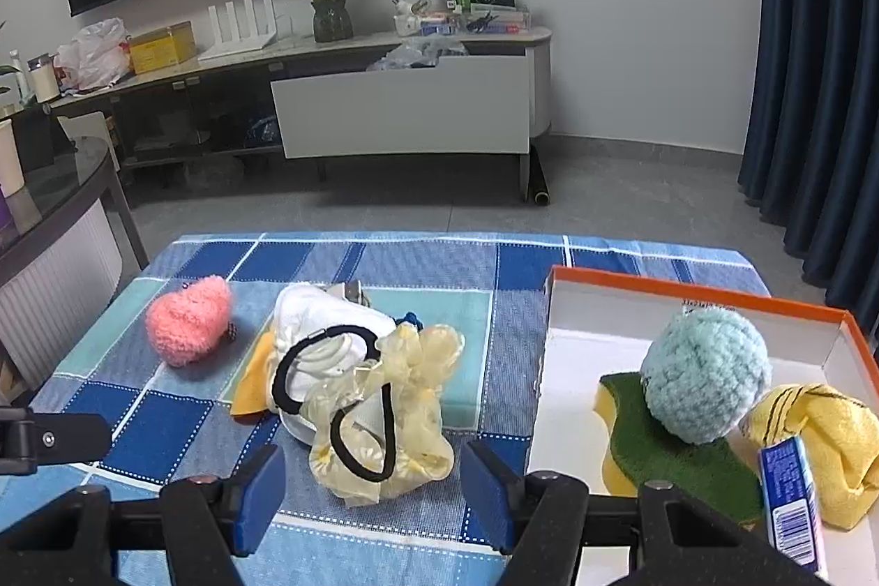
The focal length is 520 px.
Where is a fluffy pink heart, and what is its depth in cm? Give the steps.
Position in the image: (190, 321)
Opposite edges: (179, 289), (207, 356)
Size in the image = √((207 − 179)² + (356 − 289)²) = 73 px
Real size ≈ 4.9 cm
Distance from the camera = focal length × real size / size in the image = 520 × 4.9 / 73 = 34.9 cm
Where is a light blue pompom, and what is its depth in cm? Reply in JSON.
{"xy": [706, 374], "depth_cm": 18.0}
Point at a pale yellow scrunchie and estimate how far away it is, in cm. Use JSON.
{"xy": [401, 419], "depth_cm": 25.3}
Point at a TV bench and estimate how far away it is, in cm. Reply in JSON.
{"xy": [401, 112], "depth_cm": 111.7}
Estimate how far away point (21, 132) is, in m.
0.642
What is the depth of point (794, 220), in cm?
96.7
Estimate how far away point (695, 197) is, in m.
1.275
